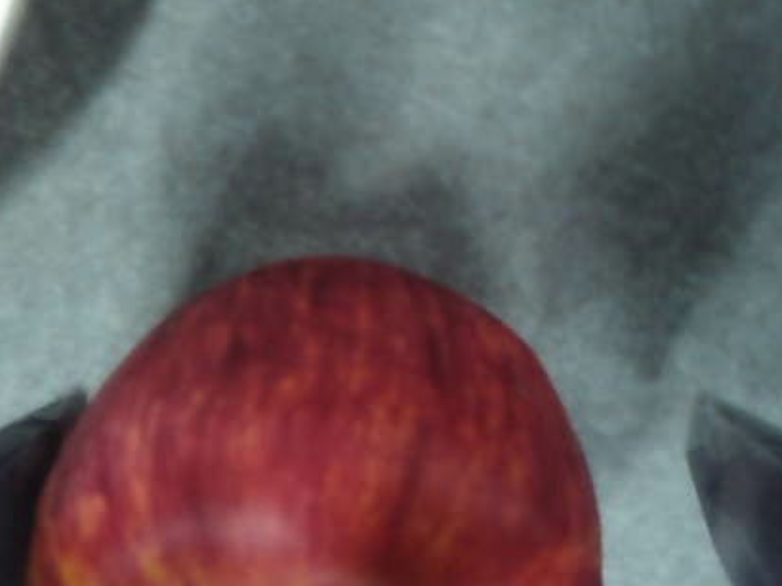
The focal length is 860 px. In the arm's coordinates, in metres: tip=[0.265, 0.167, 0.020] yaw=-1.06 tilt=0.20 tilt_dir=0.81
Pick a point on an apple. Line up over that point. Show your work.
Apple: pixel (321, 481)
Going straight down, the gripper lands at: (393, 415)
Error right in the picture ~ -0.004 m
Error up in the picture ~ 0.013 m (as if seen from straight overhead; perspective puts the point's pixel below the landing spot)
Picture right, in the arm's axes = (cos(yaw), sin(yaw)) = (cos(-1.06), sin(-1.06)) = (0.489, -0.872)
Picture up, in the arm's axes = (-sin(yaw), cos(yaw)) = (0.872, 0.489)
Move = error right * picture right + error up * picture up = -0.004 * (0.489, -0.872) + 0.013 * (0.872, 0.489) = (0.009, 0.010) m
Goal = tip + move = (0.265, 0.167) + (0.009, 0.010) = (0.274, 0.177) m
Distance to move = sqrt(0.009**2 + 0.010**2) = 0.013 m
Lined up to begin with (within 0.02 m)? 0.013 < 0.02, so yes
